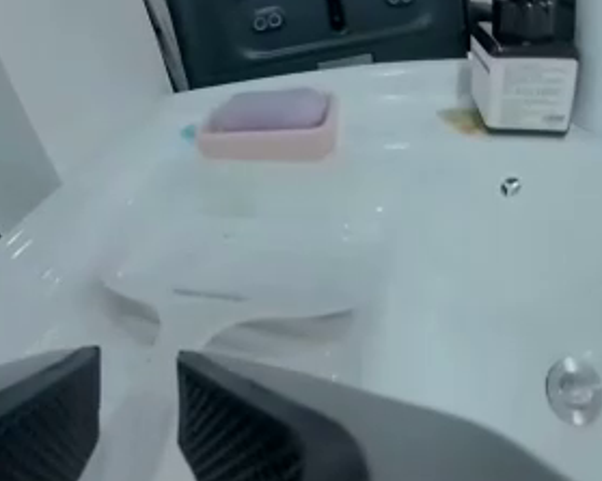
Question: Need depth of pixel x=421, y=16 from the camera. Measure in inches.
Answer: 20.8

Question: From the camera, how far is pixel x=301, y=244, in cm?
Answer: 19.7

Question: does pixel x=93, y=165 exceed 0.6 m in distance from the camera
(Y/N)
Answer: N

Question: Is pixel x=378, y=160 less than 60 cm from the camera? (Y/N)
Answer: Y

